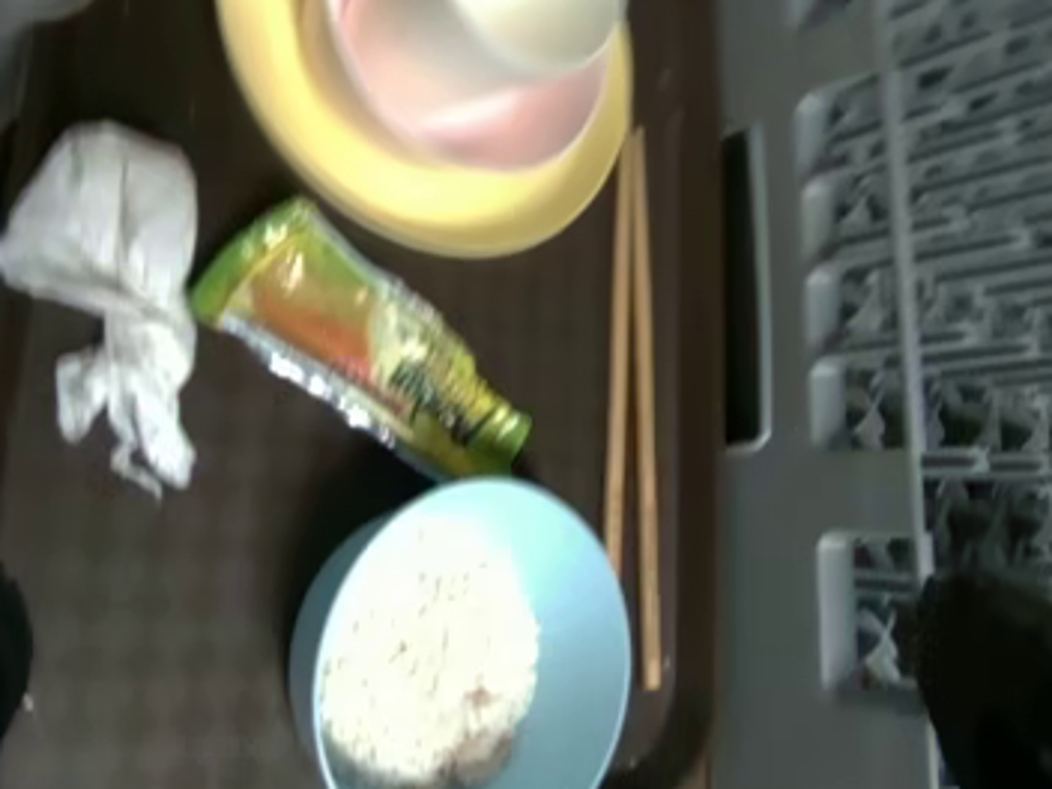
Were the snack wrapper exchanged with an item placed at the very middle of the picture, in which direction, right or left, would the item be carried? left
After mirroring the image top-to-bottom, is the snack wrapper on the left or right side? left
To push the white tissue off the farther of the photo's left and right edges, which side of it do I poke, left or right? left
